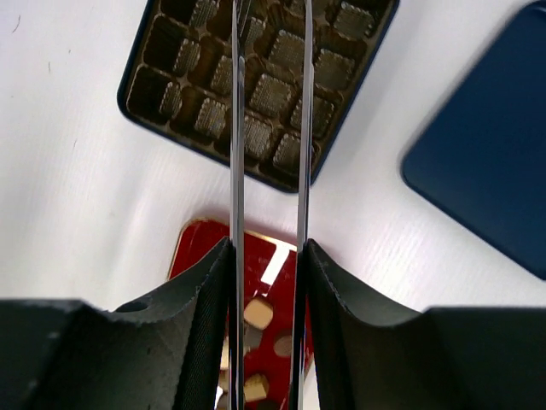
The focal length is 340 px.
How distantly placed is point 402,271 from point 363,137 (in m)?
0.135

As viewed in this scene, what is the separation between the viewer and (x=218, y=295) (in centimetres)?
9.7

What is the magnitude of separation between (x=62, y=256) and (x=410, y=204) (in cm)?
37.8

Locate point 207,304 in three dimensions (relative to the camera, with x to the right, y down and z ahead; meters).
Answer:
(-0.017, 0.025, 0.084)

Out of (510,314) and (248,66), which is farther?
(248,66)

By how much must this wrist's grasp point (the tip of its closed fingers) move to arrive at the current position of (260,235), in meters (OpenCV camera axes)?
(-0.011, 0.013, 0.184)

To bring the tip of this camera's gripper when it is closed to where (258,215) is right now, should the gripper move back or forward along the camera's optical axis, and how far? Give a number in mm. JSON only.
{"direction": "forward", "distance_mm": 188}

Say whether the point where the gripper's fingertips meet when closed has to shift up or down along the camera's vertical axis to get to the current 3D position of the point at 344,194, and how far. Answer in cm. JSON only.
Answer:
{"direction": "up", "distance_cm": 2.8}

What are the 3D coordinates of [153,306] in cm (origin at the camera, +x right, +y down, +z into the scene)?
(-2.6, 2.2, 7.2)

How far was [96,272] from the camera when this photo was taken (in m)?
0.372

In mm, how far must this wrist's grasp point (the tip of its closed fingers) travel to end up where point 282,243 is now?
185

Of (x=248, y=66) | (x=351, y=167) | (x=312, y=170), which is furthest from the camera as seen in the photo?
(x=351, y=167)

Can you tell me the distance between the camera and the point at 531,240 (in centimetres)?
30.4

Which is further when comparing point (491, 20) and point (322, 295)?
point (491, 20)

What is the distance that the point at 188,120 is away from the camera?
12.23 inches

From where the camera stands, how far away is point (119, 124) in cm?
34.2

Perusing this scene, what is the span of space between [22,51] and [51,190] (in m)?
0.146

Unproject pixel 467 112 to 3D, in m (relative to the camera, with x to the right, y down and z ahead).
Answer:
(0.172, -0.082, 0.295)

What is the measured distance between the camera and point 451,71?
0.294m

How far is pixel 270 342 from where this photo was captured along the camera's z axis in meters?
0.354

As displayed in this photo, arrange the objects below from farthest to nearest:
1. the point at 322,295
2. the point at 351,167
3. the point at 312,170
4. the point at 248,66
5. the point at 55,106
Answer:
the point at 55,106 > the point at 351,167 > the point at 248,66 > the point at 312,170 > the point at 322,295

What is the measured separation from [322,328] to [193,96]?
0.264m

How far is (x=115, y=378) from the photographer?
42 millimetres

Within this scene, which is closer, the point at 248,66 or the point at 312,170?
the point at 312,170

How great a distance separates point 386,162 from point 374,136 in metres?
0.027

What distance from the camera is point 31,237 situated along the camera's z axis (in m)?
0.377

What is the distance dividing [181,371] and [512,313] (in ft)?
0.179
